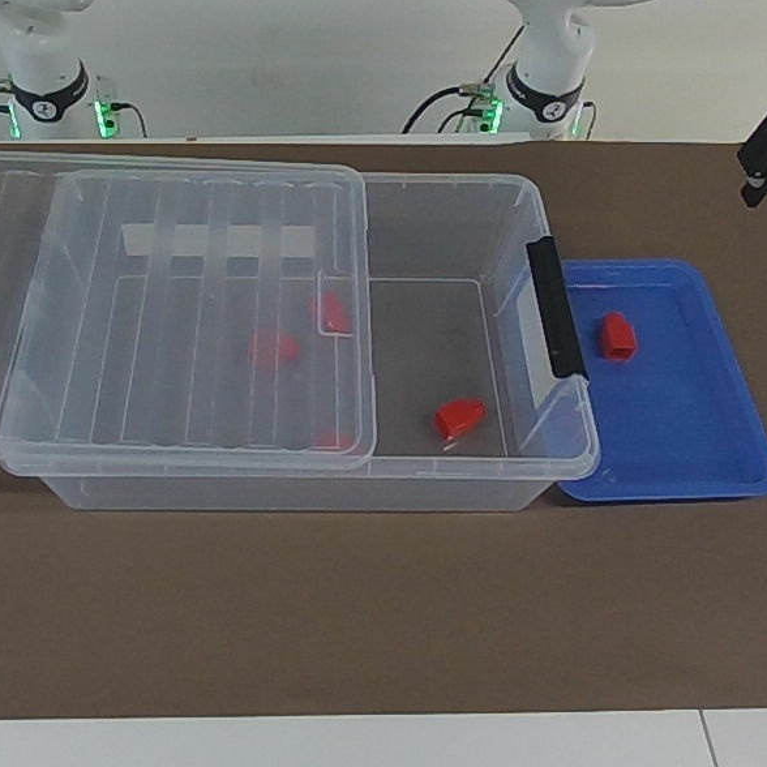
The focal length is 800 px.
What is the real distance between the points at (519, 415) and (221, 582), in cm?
40.4
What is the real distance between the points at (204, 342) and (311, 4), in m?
1.175
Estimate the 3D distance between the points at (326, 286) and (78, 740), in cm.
51.4
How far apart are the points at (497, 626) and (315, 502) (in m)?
0.231
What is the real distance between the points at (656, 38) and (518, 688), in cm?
157.7
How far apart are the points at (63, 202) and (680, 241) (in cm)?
84.6
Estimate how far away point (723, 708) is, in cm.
79.3
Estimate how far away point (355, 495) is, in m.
0.918
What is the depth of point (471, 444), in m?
0.955
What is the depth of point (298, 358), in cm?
81.6
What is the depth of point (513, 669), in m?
0.812
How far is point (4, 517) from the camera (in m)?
0.896
